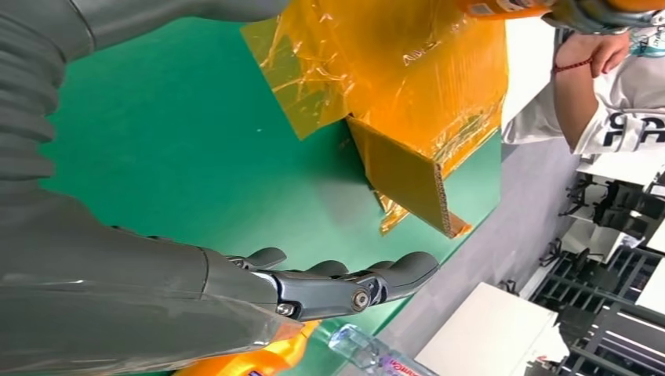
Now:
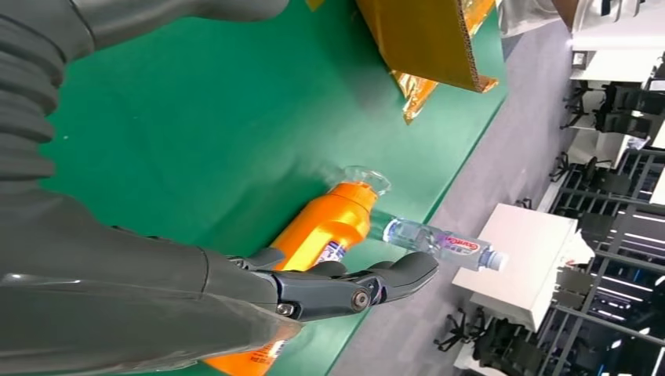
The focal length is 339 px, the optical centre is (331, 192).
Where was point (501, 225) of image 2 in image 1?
[479, 306]
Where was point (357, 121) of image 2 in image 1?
[329, 234]
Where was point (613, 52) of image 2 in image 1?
[619, 158]
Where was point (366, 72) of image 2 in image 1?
[348, 190]
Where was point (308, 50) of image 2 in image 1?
[288, 174]
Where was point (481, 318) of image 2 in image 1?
out of view
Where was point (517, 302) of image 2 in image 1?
out of view
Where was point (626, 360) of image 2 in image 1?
out of view
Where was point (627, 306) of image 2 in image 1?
out of view
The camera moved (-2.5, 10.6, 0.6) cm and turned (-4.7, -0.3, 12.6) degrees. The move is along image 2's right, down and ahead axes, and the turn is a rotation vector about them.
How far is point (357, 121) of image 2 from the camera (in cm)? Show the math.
In image 1: (329, 234)
Lens distortion: small
With the camera's turn undone = (329, 234) rotated by (4.7, 0.3, -12.6) degrees = (337, 205)
Shift in y = 205 - 121 = 84 px
Pixels from centre = 205 - 192 = 13 px
Depth = (focal length * move down - pixels from centre * move ahead) / shift = (339 * 10.6 - 13 * 0.6) / 84 = (3593.4 - 7.8) / 84 = 3585.6 / 84 = 42.7 cm
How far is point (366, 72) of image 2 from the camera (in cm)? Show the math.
In image 1: (348, 190)
Lens distortion: small
With the camera's turn undone = (348, 190) rotated by (4.7, 0.3, -12.6) degrees = (346, 158)
Shift in y = 158 - 72 = 86 px
Pixels from centre = 158 - 192 = -34 px
Depth = (focal length * move down - pixels from centre * move ahead) / shift = (339 * 10.6 - (-34) * 0.6) / 86 = (3593.4 - (-20.4)) / 86 = 3613.8 / 86 = 42.0 cm
